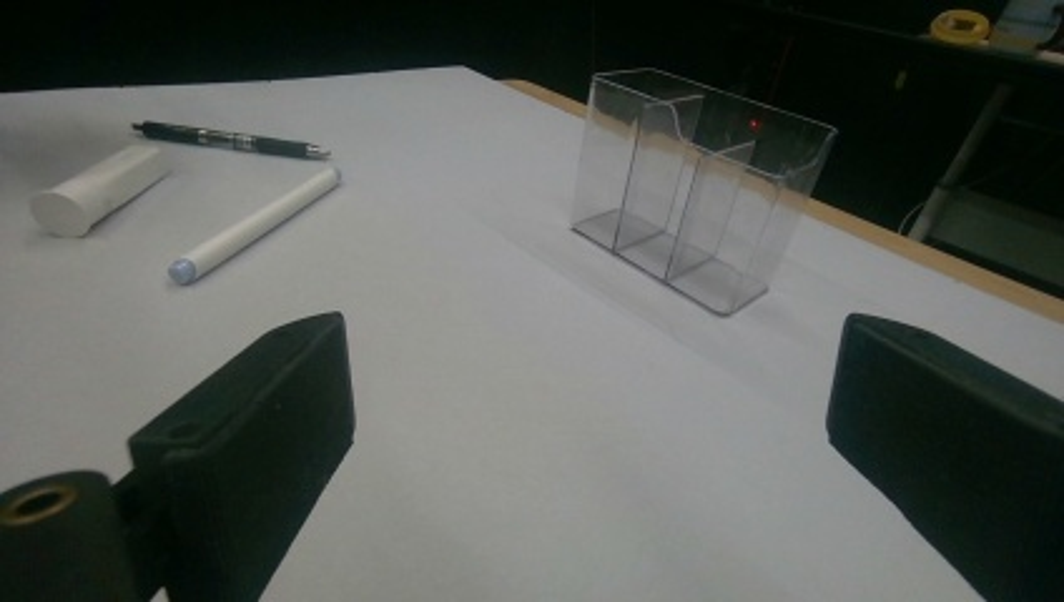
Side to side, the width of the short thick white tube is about 3 cm.
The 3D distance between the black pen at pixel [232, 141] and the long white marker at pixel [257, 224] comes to 14 cm.
